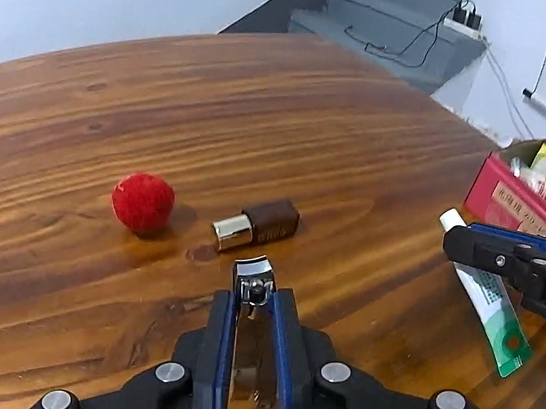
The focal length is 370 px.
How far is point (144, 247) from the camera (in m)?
0.239
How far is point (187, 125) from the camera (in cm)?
37.0
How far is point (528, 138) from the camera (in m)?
1.080
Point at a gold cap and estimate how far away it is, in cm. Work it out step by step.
Location: (233, 232)
Opposite edges: (216, 236), (252, 227)
Apparent span = sqrt((252 - 216)^2 + (236 - 227)^2) = 37 px
True span ≈ 2.4 cm
Distance from the camera = focal length * true span / apparent span = 370 * 2.4 / 37 = 24.0 cm
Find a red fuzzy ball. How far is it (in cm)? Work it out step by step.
Location: (143, 200)
Opposite edges: (111, 192), (171, 212)
Apparent span = sqrt((171 - 111)^2 + (212 - 192)^2) = 63 px
True span ≈ 4.1 cm
Distance from the camera = focal length * true span / apparent span = 370 * 4.1 / 63 = 24.1 cm
